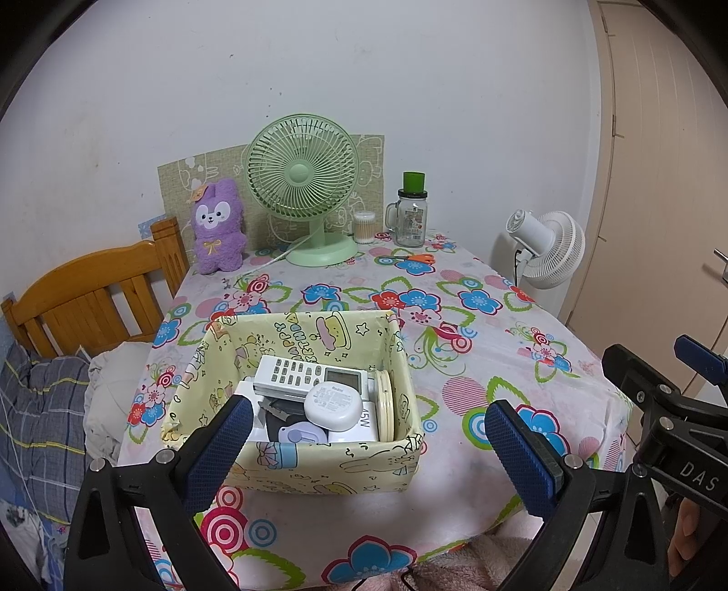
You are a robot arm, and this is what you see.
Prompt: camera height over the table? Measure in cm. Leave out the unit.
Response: 25.8

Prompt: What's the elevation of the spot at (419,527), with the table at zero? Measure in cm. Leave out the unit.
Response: 0.0

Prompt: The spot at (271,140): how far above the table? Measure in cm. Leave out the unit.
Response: 27.6

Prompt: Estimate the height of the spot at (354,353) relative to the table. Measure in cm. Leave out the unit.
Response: 4.8

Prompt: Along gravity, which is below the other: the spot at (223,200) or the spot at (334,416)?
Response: spot at (334,416)

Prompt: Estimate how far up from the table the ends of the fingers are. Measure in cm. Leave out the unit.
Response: 15.3

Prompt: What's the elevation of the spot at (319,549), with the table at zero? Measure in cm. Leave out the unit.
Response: 0.0

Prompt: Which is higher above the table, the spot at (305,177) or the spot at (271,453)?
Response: spot at (305,177)

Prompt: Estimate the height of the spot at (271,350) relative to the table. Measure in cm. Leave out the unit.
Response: 5.6

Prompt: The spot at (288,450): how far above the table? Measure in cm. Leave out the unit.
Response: 9.7

